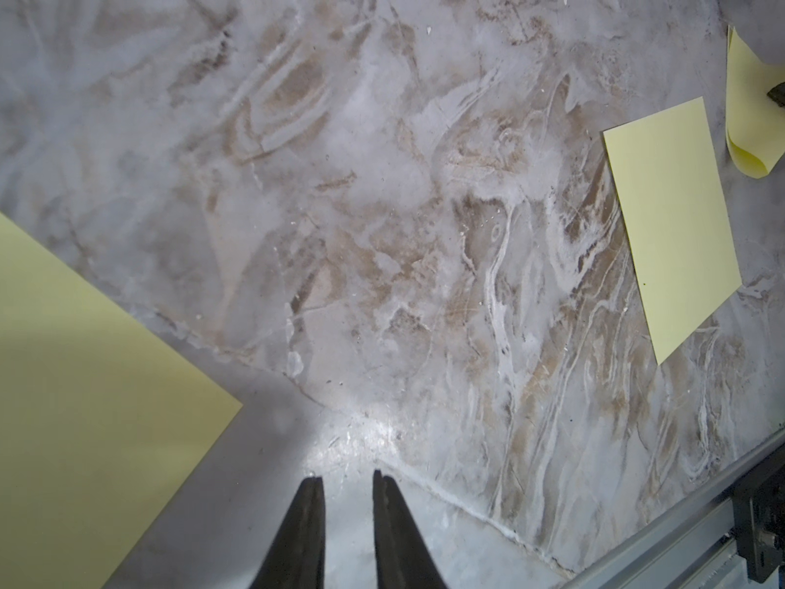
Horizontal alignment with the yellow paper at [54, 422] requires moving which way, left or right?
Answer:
Left
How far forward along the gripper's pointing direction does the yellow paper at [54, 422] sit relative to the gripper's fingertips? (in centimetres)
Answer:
About 0.6 centimetres
